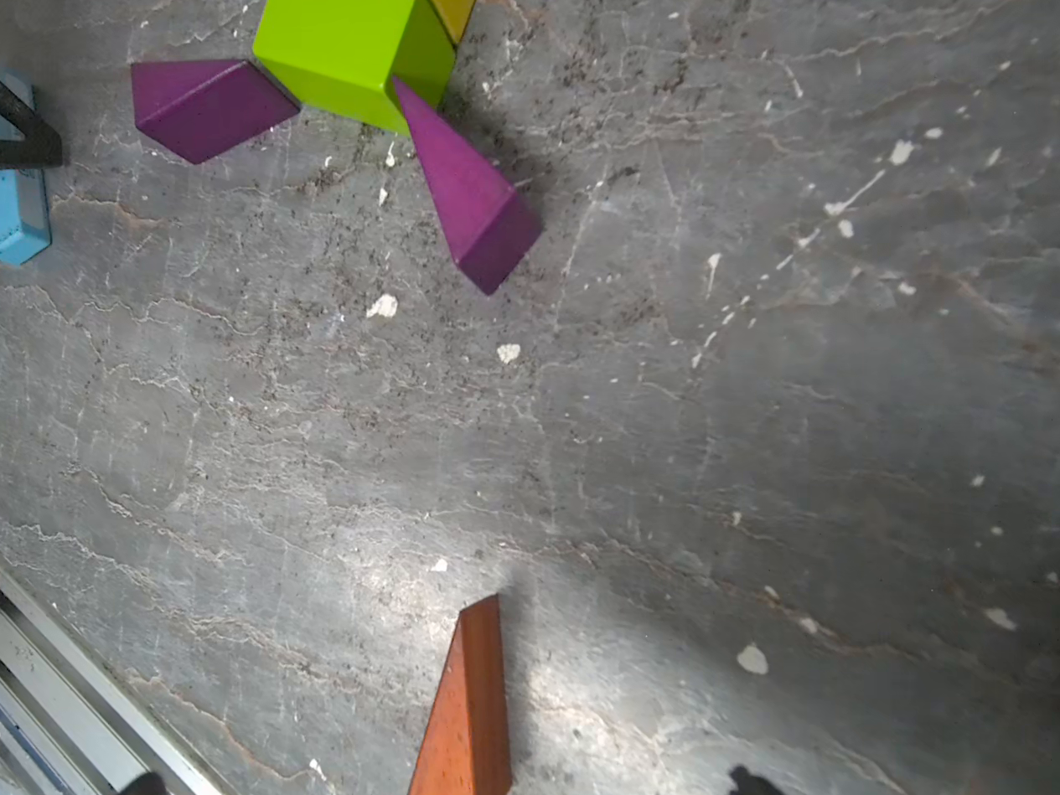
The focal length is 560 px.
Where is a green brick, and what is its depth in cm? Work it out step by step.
Position in the image: (351, 32)
Edge pixels: (263, 15), (449, 75)
Size in the image = √((449 - 263)² + (75 - 15)²) = 195 px
Actual size ≈ 6.7 cm
Depth = focal length · actual size / size in the image = 560 · 6.7 / 195 = 19.2 cm
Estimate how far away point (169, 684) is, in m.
0.246
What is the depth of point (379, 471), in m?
0.206
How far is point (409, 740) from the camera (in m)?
0.199
